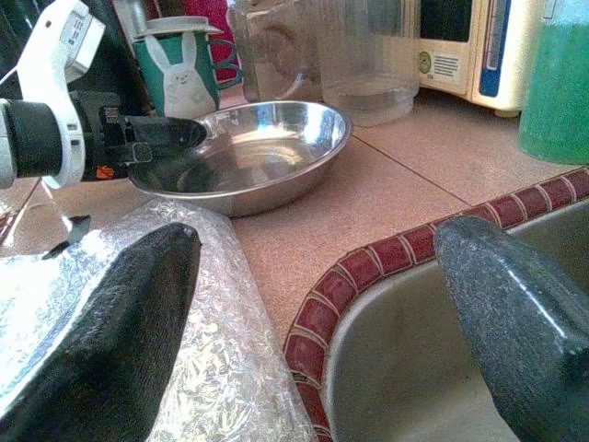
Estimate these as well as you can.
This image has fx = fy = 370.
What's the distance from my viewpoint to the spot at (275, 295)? Approx. 0.171 m
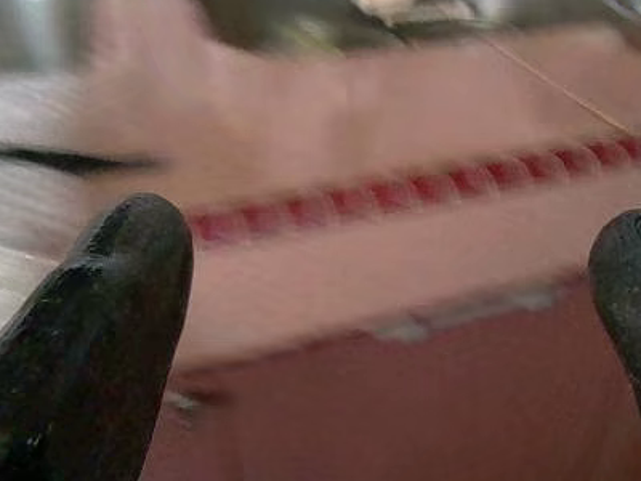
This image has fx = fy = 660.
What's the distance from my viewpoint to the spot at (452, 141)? Approx. 0.335 m
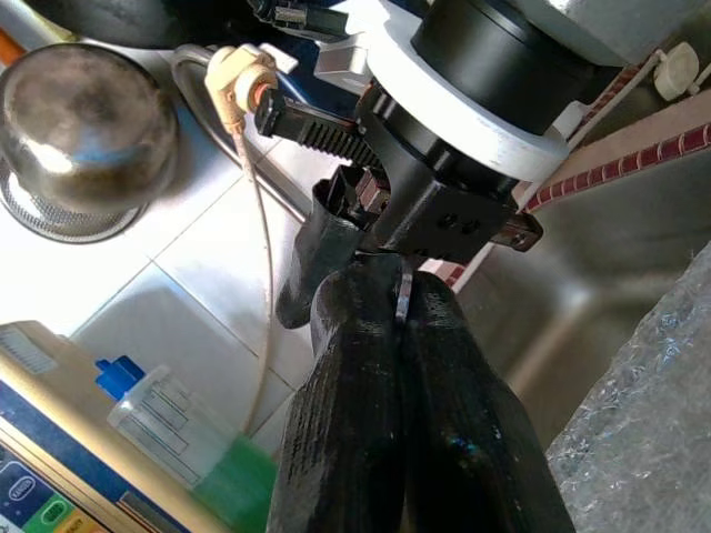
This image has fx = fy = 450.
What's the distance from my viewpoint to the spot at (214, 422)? Approx. 0.380 m
